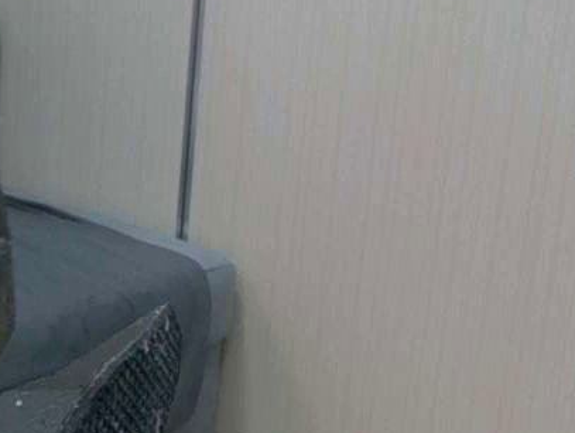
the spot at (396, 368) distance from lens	124 cm
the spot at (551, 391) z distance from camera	111 cm
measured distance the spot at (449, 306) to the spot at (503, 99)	28 cm
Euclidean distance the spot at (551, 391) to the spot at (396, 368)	28 cm
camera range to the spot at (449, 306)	119 cm
